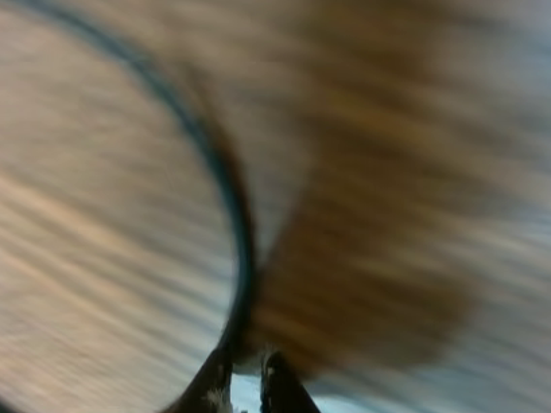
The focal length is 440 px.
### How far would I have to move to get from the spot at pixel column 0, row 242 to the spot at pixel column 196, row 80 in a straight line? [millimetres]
75 millimetres.

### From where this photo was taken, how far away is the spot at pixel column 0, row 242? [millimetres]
113 millimetres.

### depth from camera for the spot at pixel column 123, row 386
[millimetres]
118 millimetres.

